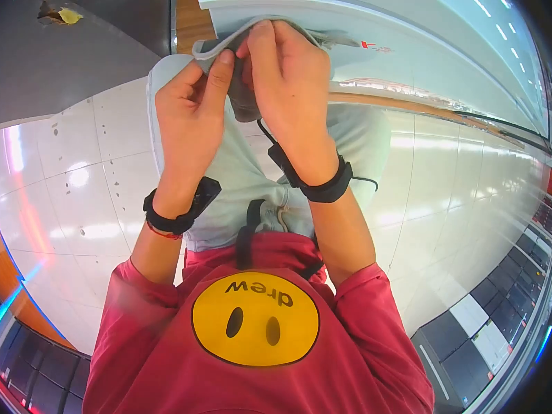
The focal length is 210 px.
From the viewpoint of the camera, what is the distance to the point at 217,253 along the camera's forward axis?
439mm

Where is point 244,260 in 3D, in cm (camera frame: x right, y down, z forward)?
(-6.1, 10.6, 40.4)

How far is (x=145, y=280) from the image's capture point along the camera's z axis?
258 millimetres

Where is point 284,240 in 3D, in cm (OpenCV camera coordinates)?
(2.0, 7.4, 46.7)

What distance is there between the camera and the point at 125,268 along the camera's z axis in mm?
258

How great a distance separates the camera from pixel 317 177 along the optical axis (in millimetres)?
215

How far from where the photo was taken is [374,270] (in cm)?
29.0

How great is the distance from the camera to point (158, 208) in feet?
0.697

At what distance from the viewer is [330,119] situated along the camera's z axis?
564mm

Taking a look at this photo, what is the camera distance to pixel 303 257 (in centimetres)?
46.8

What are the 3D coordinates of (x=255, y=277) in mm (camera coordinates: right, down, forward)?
(-32, 118, 338)

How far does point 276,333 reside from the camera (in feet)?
0.748
